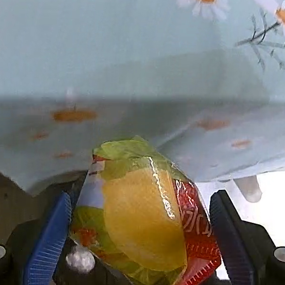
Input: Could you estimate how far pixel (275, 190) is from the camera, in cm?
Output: Approximately 116.4 cm.
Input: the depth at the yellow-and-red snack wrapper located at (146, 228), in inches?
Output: Approximately 4.2 in.
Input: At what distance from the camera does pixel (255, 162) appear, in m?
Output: Approximately 0.436 m.
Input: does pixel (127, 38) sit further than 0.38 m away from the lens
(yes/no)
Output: No.
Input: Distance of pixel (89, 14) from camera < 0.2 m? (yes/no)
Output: Yes.
